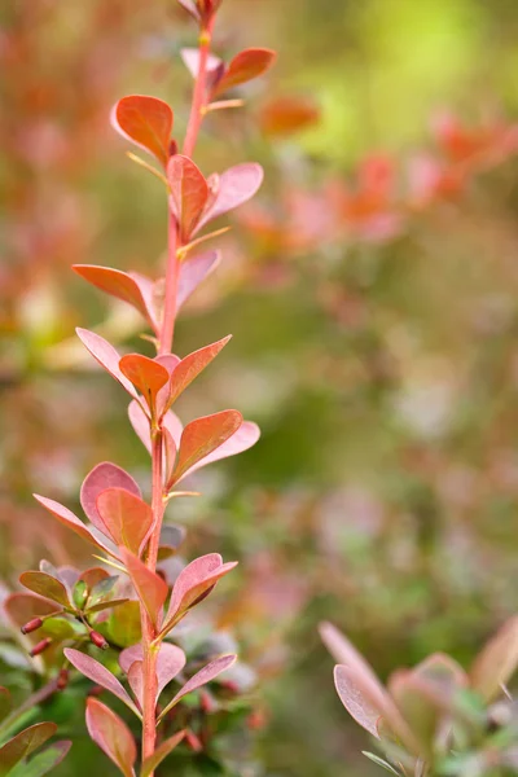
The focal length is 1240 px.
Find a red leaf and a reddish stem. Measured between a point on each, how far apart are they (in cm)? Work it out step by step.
Red leaf: at (187, 193), depth ≈ 30.3 cm
Reddish stem: at (157, 437), depth ≈ 29.5 cm
Gap across the image ≈ 5.9 cm
Depth gap = 30.3 - 29.5 = 0.8 cm
Total distance = √(gap across the image² + depth gap²) = √(5.9² + 0.8²) = 6.0 cm
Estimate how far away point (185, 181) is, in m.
0.300
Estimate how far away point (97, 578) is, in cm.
31.2
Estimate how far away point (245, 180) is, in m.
0.323
